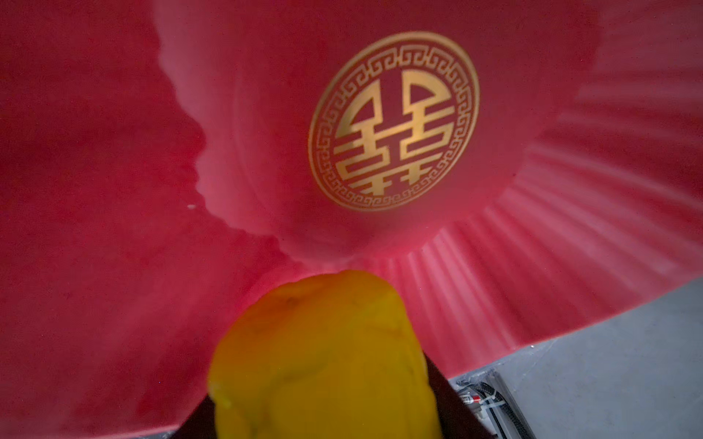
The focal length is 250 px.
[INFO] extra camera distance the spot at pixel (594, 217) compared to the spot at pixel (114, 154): 45 mm
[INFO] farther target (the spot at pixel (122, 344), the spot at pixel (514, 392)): the spot at pixel (514, 392)
